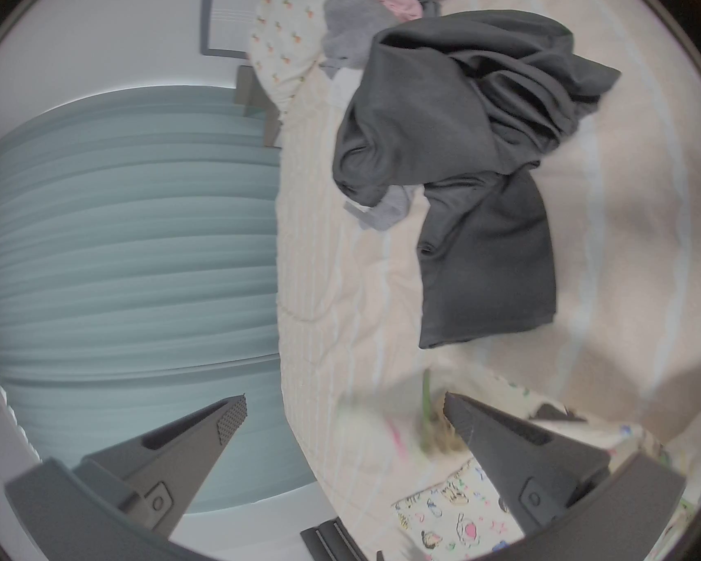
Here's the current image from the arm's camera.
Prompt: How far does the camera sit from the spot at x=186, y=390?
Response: 0.997 meters.

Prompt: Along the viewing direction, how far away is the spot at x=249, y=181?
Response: 1.074 meters.

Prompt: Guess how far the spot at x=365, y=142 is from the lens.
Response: 0.179 meters.

